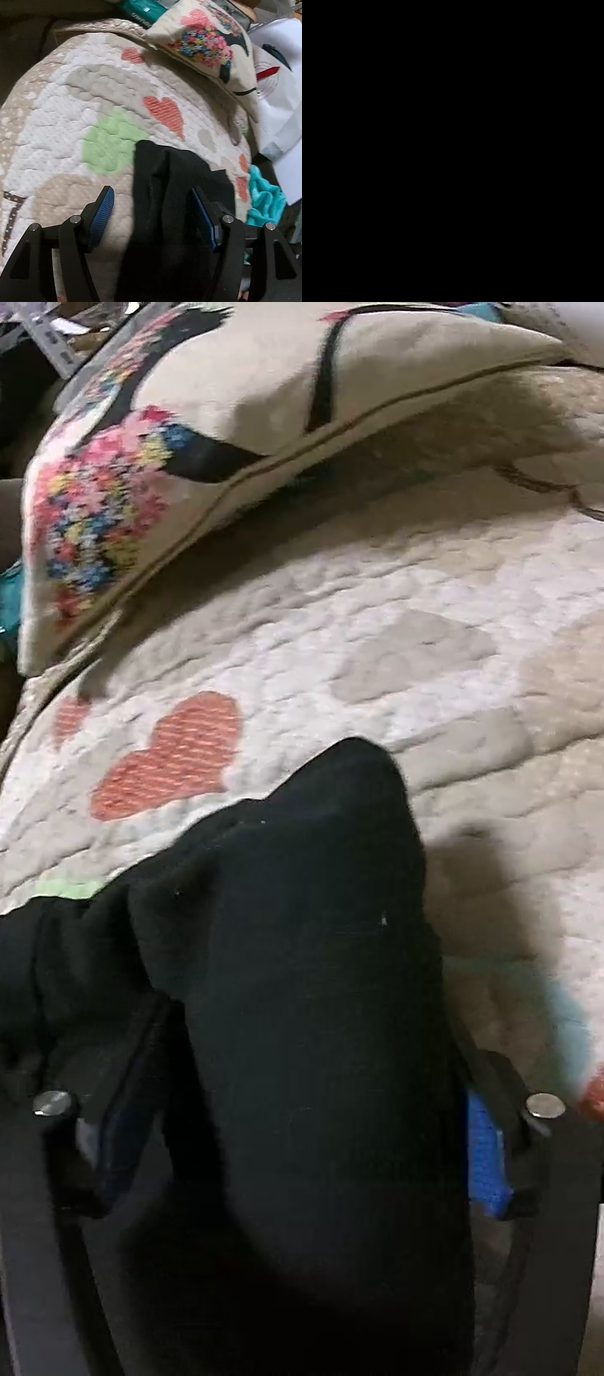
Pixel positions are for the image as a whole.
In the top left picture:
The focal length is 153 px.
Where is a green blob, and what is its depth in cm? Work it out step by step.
Location: (111, 145)
Edge pixels: (91, 126), (131, 163)
Size in pixels = √((131 − 91)² + (163 − 126)²) = 54 px
True size ≈ 6.1 cm
Distance from the camera = focal length × true size ÷ size in pixels = 153 × 6.1 ÷ 54 = 17.3 cm
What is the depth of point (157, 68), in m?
0.269
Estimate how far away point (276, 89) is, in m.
0.396
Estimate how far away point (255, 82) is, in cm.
31.2
